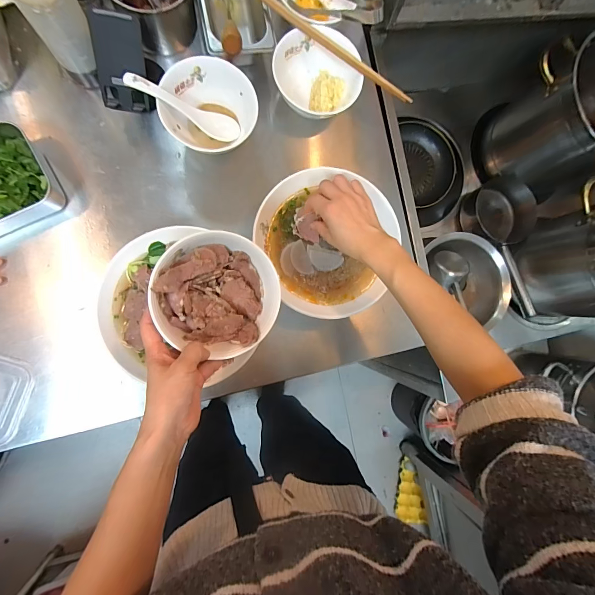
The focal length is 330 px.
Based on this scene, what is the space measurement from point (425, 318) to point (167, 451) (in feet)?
0.99

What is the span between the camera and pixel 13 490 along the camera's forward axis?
1.26m

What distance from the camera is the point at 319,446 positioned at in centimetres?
62.8

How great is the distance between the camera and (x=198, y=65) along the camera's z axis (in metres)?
0.50

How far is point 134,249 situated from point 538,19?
968 mm

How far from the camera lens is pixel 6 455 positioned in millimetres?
1219

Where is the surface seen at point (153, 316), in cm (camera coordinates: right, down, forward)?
(-15.3, 2.0, 34.9)

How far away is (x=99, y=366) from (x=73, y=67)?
0.48m

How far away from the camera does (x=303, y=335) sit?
22.10 inches

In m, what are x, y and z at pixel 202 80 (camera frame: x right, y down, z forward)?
(-0.149, -0.343, 0.515)

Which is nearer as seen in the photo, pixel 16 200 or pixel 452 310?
pixel 452 310

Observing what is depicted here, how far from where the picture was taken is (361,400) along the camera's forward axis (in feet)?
4.56

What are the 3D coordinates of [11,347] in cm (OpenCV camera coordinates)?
(-43.0, 7.5, 49.0)

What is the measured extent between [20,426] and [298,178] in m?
0.56

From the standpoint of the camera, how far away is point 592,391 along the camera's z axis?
41.54 inches

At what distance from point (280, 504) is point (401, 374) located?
51.7 centimetres

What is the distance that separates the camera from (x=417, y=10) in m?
0.64

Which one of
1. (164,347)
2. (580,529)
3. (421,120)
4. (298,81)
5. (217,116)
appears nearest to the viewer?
(580,529)

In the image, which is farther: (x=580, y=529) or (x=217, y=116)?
(x=217, y=116)

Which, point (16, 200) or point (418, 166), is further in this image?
point (418, 166)

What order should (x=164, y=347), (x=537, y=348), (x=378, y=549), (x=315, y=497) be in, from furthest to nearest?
(x=537, y=348), (x=315, y=497), (x=164, y=347), (x=378, y=549)

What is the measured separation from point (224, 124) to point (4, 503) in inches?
64.31

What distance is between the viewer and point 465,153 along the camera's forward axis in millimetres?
910
